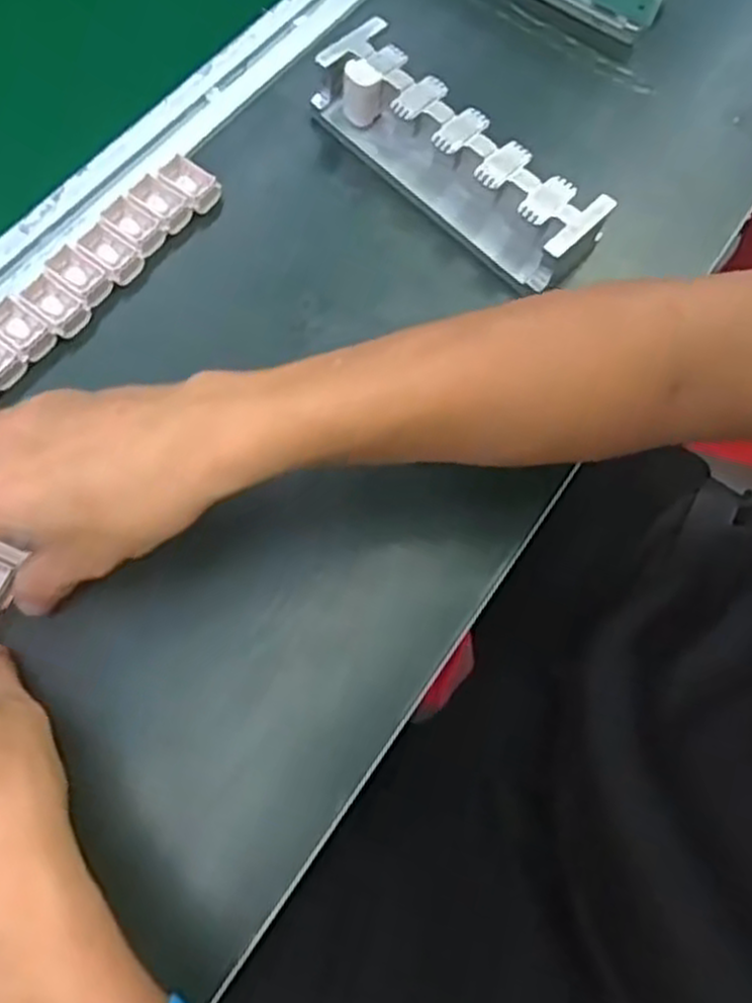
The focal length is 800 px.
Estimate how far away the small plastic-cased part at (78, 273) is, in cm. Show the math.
Endpoints: (54, 254), (106, 298)
True span ≈ 3.8 cm
Span in pixels = √((106 - 54)² + (298 - 254)²) = 68 px
Distance from the camera = focal length × true span / span in pixels = 800 × 3.8 / 68 = 44.7 cm
